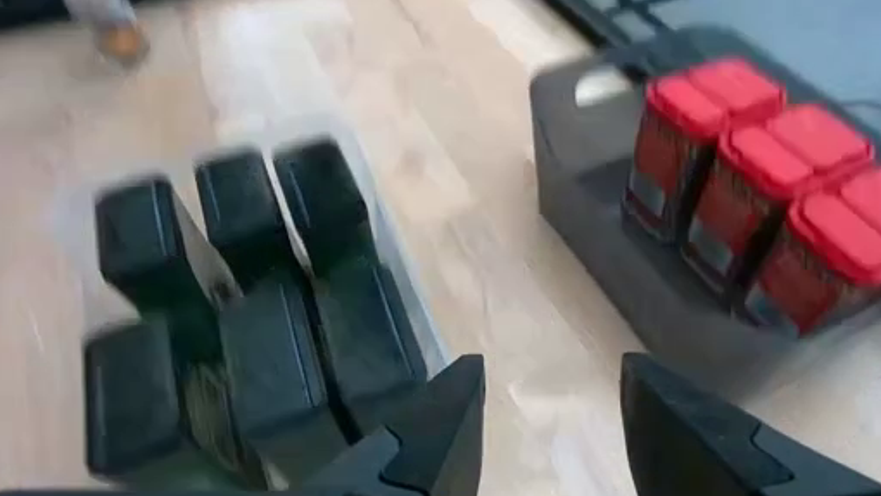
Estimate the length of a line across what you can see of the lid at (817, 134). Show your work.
Actual span ≈ 4.2 cm
Endpoints: (787, 110), (854, 165)
Span in the image = √((854 - 787)² + (165 - 110)²) = 87 px
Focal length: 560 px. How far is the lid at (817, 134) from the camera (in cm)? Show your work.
Depth = focal length · actual span / span in the image = 560 · 4.2 / 87 = 27.0 cm
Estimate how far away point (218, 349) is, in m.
0.25
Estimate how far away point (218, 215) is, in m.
0.24
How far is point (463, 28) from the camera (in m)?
0.49
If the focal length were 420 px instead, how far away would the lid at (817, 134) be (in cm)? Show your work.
Depth = focal length · actual span / span in the image = 420 · 4.2 / 87 = 20.3 cm
